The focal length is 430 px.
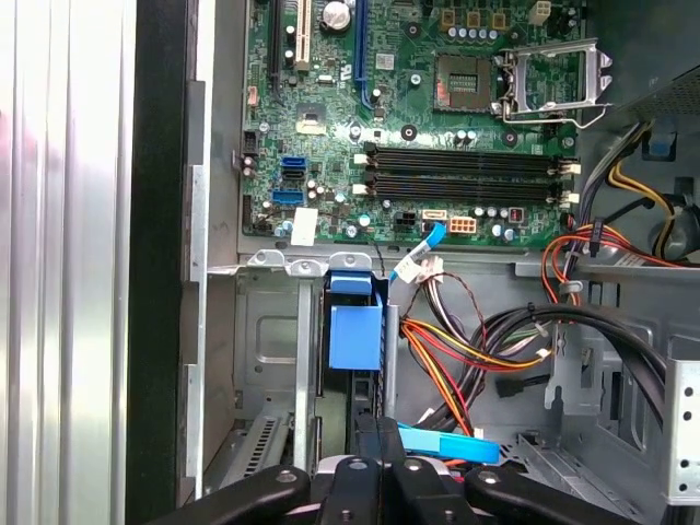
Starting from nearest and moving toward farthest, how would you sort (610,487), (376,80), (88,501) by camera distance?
(610,487), (376,80), (88,501)

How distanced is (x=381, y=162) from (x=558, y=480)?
237 millimetres

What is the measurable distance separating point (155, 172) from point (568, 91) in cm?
29.7

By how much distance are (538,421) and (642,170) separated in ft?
0.693

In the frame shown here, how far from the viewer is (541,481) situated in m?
0.273

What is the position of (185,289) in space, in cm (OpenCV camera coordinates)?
(-6.3, 0.8, 16.4)

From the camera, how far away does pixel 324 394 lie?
182 millimetres

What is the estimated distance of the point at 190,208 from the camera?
16.3cm

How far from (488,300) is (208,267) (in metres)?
0.229

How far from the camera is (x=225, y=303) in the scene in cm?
29.7

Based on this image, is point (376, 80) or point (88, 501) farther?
point (88, 501)

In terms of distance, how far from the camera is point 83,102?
326 millimetres

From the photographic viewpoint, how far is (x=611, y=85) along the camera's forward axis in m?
0.291

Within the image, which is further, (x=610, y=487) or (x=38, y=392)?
(x=38, y=392)

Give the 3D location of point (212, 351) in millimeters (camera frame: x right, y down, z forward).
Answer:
(-84, 51, 264)

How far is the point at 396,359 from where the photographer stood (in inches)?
7.48

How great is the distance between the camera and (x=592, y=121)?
296mm

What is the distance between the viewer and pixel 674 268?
0.214m

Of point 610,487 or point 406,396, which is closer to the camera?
point 610,487

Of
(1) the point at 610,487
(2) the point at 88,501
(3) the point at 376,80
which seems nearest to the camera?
(1) the point at 610,487

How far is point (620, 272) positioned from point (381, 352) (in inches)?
6.67

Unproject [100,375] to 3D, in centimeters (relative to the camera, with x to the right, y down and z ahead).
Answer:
(-19.4, 8.3, 33.3)

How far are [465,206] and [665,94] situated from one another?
0.134 m
